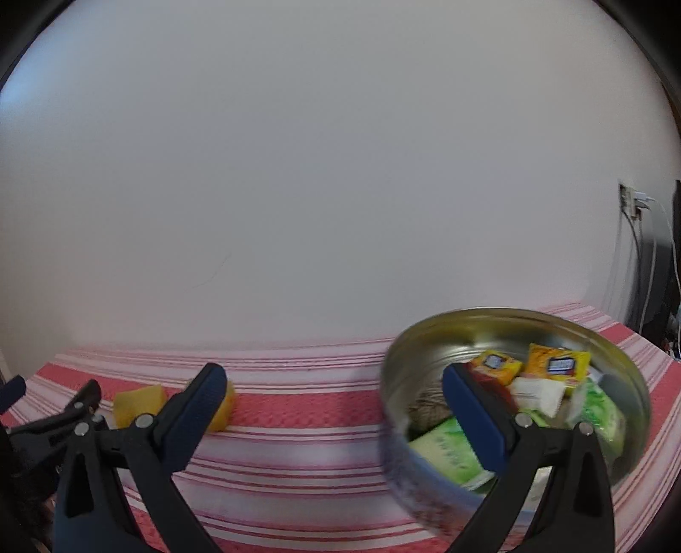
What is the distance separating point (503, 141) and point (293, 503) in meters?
0.508

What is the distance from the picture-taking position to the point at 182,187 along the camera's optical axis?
29.2 cm

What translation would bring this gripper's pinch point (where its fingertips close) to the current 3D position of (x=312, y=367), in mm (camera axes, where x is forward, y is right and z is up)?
(165, -26, -57)

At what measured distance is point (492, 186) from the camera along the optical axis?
0.325 m

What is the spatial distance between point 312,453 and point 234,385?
12.9cm

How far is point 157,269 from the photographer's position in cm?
32.4

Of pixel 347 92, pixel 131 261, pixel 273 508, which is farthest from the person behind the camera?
pixel 131 261

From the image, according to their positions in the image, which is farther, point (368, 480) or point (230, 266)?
point (230, 266)

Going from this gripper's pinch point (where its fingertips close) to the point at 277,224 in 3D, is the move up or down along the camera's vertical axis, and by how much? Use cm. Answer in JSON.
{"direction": "up", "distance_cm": 11.5}

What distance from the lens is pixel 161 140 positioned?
266 millimetres

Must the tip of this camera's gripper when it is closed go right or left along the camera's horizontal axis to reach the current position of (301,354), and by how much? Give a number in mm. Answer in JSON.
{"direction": "left", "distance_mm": 42}

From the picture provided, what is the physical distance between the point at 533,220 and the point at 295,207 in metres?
0.394

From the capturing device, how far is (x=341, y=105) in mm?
276

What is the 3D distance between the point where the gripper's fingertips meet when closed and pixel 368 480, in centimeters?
10.4

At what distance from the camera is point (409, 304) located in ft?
1.207

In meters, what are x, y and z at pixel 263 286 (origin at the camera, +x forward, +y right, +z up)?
(0.343, -0.094, 0.001)

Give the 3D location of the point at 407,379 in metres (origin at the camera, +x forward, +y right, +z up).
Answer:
(0.232, 0.070, -0.088)

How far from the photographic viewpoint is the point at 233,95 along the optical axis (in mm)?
257

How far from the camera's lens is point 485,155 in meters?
0.309

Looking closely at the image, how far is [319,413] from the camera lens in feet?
0.723

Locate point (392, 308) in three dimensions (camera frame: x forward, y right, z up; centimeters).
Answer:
(36.7, 8.3, -3.1)

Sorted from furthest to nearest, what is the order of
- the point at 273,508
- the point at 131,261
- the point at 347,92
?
the point at 131,261 → the point at 347,92 → the point at 273,508

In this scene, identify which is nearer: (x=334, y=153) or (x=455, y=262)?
(x=334, y=153)

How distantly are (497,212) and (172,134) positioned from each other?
0.489m

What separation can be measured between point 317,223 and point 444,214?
0.176 m

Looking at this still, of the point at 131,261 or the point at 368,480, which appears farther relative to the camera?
the point at 131,261

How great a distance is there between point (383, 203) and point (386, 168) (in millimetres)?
48
